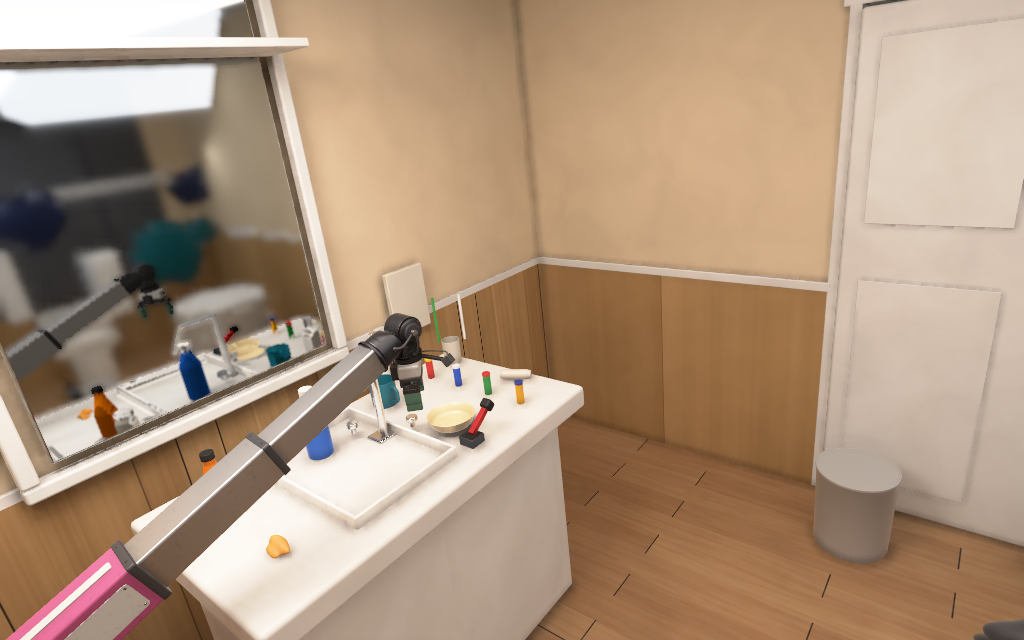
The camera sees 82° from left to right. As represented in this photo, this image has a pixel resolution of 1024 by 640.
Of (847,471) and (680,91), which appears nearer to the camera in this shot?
(847,471)

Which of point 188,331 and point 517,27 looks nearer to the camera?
point 188,331

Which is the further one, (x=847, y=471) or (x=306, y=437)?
(x=847, y=471)

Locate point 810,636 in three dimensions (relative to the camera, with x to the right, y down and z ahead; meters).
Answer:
(1.003, 1.063, 1.989)

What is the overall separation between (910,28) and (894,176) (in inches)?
18.62

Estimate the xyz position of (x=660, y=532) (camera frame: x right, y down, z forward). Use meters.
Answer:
(0.633, 0.906, 2.525)

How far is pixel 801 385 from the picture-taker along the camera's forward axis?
257.6 cm

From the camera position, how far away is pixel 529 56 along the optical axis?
287.1cm

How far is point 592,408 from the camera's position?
11.072 feet

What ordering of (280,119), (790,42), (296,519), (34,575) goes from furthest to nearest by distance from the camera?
(790,42)
(280,119)
(34,575)
(296,519)

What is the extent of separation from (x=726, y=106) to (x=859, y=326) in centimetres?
101.9

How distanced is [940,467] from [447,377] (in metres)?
1.950

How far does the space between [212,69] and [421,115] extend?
0.885 m

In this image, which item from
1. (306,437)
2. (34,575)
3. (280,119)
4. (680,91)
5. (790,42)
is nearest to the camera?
(306,437)

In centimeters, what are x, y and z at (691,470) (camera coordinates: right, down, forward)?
(87.9, 73.7, 290.0)

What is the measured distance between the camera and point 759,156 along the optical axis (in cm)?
237.7

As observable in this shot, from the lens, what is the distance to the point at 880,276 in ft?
7.294

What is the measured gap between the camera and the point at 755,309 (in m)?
2.588

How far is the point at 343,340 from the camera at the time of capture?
2.247m

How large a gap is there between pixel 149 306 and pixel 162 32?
76.7 centimetres

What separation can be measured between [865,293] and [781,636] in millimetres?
1280

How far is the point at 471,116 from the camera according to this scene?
106.43 inches

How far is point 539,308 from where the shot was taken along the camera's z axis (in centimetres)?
331.1
